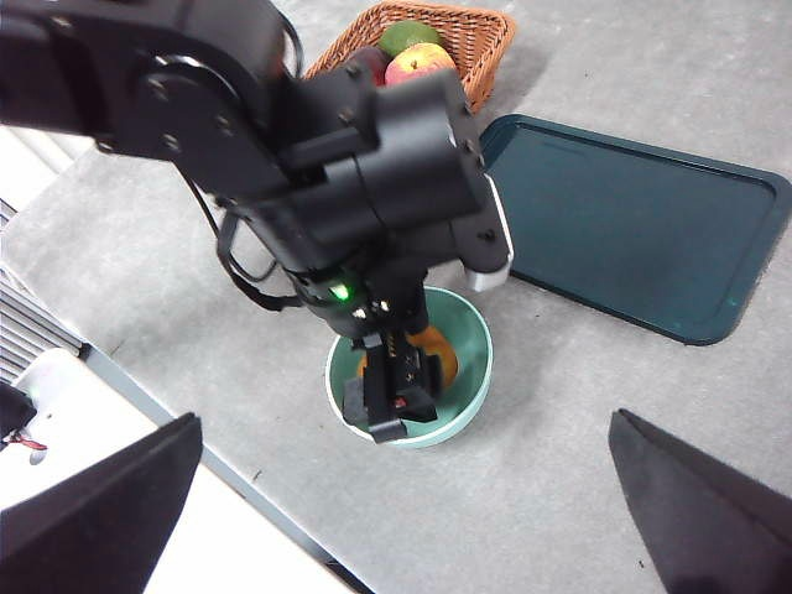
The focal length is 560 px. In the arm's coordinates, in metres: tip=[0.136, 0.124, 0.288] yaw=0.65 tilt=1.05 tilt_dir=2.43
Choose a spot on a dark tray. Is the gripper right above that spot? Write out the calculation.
Dark tray: pixel (631, 224)
Spot straight below the gripper: below the image
Gap right in the image ≈ 0.103 m
Gap up in the image ≈ 0.267 m
Image right, in the arm's axes = (cos(yaw), sin(yaw)) = (cos(0.65), sin(0.65)) = (0.796, 0.605)
Image up, in the arm's axes = (-sin(yaw), cos(yaw)) = (-0.605, 0.796)
Move = gap right × image right + gap up × image up = 0.103 × (0.796, 0.605) + 0.267 × (-0.605, 0.796) = (-0.080, 0.275) m
Target = tip + move = (0.136, 0.124) + (-0.080, 0.275) = (0.056, 0.399) m
Distance to move = √((-0.080)² + 0.275²) = 0.286 m
Lined up (within 0.02 m)? 0.286 ≥ 0.02, so no
